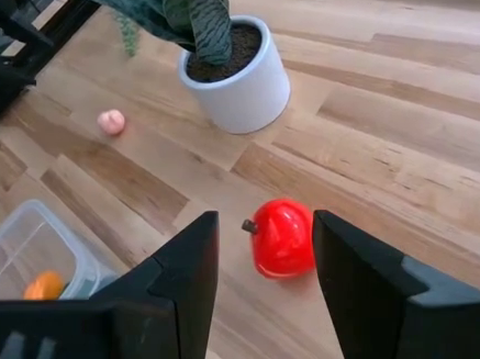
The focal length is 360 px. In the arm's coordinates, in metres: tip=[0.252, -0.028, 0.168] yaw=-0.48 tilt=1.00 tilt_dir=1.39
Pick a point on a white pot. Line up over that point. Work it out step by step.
White pot: pixel (243, 101)
Where the gripper would land: (359, 320)
Gap right in the image ≈ -0.065 m
Gap up in the image ≈ 0.185 m
Image right, in the arm's axes = (cos(yaw), sin(yaw)) = (cos(-0.48), sin(-0.48)) = (0.887, -0.462)
Image up, in the arm's axes = (-sin(yaw), cos(yaw)) = (0.462, 0.887)
Move = gap right * image right + gap up * image up = -0.065 * (0.887, -0.462) + 0.185 * (0.462, 0.887) = (0.028, 0.194) m
New position = tip + move = (0.252, -0.028) + (0.028, 0.194) = (0.280, 0.166) m
Distance to move = sqrt(0.028^2 + 0.194^2) = 0.196 m
Lined up before the move (within 0.02 m)? 0.196 >= 0.02, so no
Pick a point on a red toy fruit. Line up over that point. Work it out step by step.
Red toy fruit: pixel (279, 228)
Where the gripper would land: (359, 320)
Gap right in the image ≈ -0.038 m
Gap up in the image ≈ 0.055 m
Image right, in the arm's axes = (cos(yaw), sin(yaw)) = (cos(-0.48), sin(-0.48)) = (0.887, -0.462)
Image up, in the arm's axes = (-sin(yaw), cos(yaw)) = (0.462, 0.887)
Move = gap right * image right + gap up * image up = -0.038 * (0.887, -0.462) + 0.055 * (0.462, 0.887) = (-0.008, 0.066) m
New position = tip + move = (0.252, -0.028) + (-0.008, 0.066) = (0.244, 0.038) m
Distance to move = sqrt((-0.008)^2 + 0.066^2) = 0.066 m
Lined up before the move (within 0.02 m)? 0.066 >= 0.02, so no
